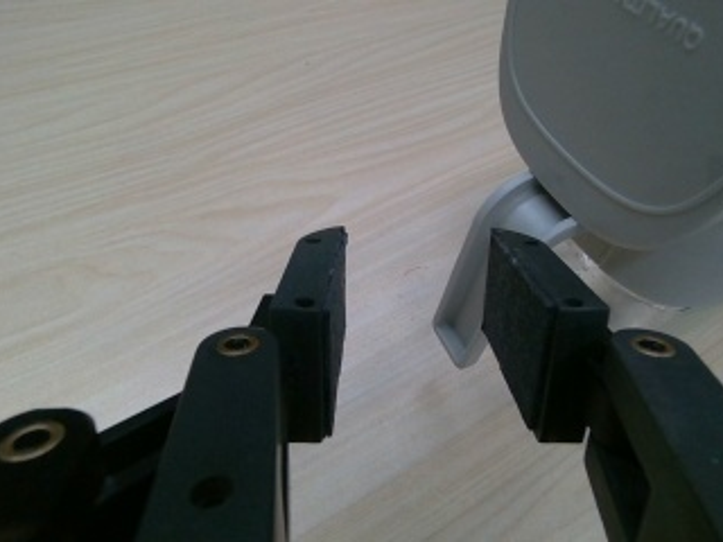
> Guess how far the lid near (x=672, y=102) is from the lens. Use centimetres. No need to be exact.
10
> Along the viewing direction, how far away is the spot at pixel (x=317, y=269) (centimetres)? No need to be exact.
9
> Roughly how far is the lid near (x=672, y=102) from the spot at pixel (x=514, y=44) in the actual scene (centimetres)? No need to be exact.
5
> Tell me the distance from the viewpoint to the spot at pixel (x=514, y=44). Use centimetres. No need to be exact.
13
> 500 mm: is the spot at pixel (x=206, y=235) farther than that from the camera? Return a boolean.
False
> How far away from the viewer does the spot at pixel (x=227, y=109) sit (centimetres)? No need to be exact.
30
